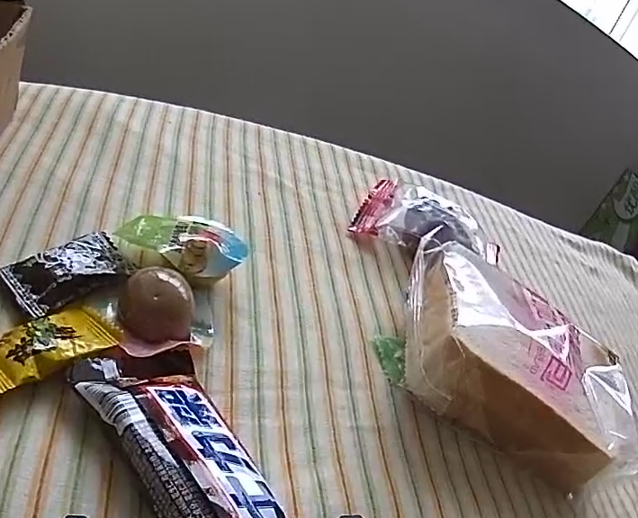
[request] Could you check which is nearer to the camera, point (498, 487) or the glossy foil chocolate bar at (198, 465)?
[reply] glossy foil chocolate bar at (198, 465)
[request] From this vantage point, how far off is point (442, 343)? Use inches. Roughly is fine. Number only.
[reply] 7
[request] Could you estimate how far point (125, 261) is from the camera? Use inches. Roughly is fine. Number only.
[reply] 8
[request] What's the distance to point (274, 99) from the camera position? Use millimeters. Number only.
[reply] 768
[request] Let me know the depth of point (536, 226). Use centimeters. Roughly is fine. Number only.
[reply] 41
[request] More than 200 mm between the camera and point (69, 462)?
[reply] no
